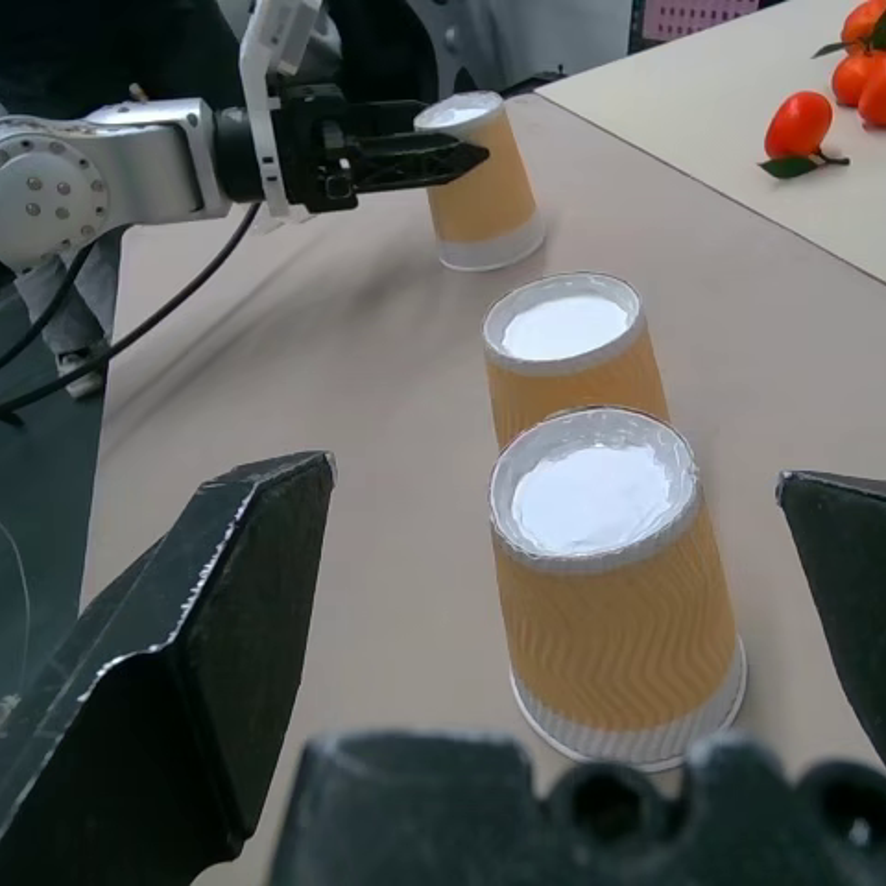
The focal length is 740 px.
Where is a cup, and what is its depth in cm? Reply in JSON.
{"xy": [626, 646], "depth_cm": 17.4}
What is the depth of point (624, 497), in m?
0.173
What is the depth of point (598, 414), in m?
0.194
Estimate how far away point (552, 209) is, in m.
0.496
